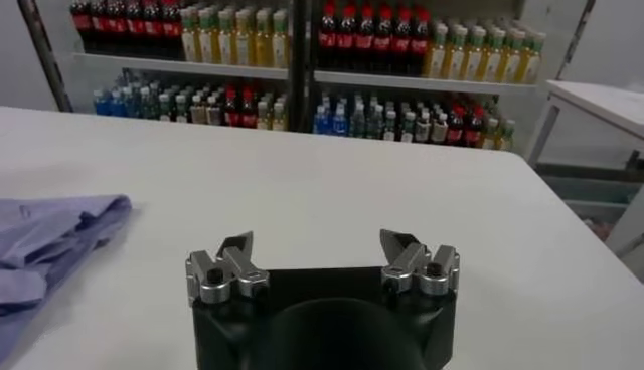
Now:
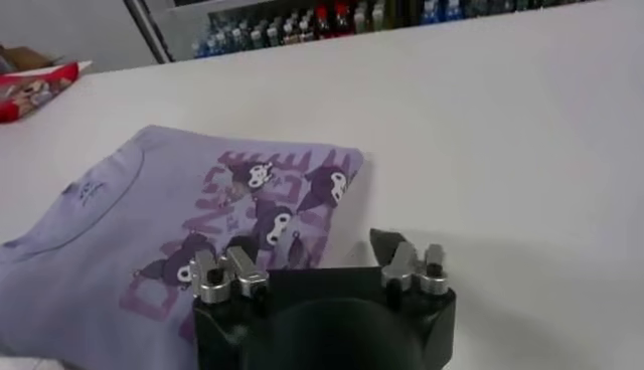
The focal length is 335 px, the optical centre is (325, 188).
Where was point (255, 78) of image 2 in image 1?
[123, 144]
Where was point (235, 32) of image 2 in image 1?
[144, 90]
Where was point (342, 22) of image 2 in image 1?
[247, 105]
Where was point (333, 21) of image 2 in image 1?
[239, 103]
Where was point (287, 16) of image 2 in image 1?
[199, 88]
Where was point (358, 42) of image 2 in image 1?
[224, 133]
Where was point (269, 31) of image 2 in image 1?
[178, 97]
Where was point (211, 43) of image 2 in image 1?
[116, 94]
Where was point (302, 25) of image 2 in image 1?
[210, 99]
